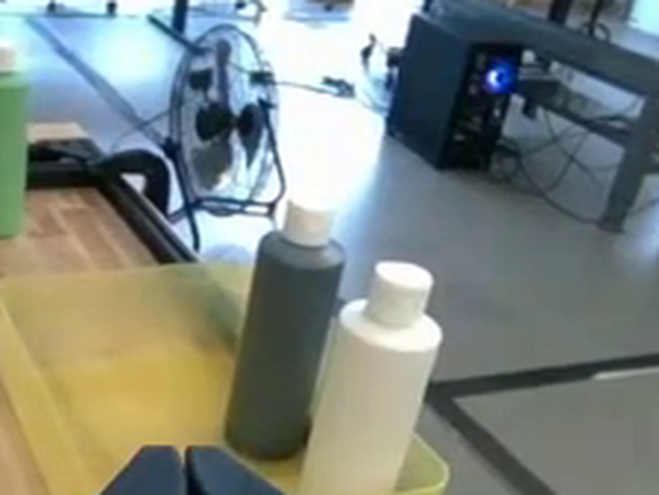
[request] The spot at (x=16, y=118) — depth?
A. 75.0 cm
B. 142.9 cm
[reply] A
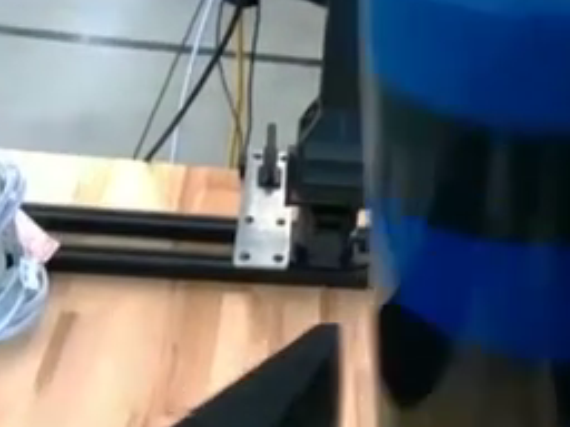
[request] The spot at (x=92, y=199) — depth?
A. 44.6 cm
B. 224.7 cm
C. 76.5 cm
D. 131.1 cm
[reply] C
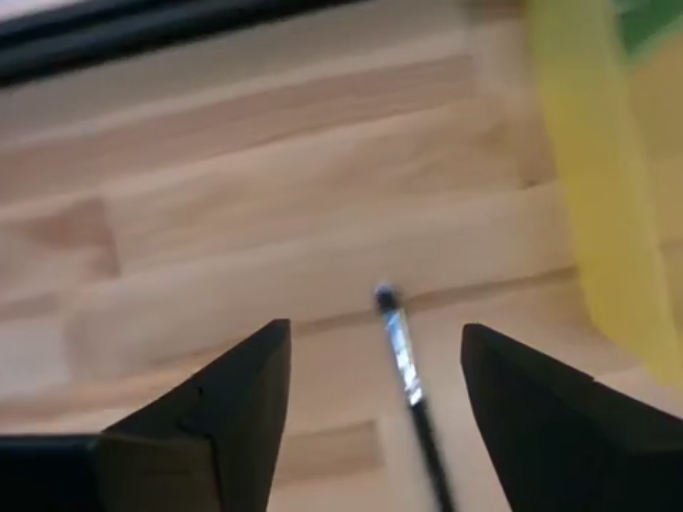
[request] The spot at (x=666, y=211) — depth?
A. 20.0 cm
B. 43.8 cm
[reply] A
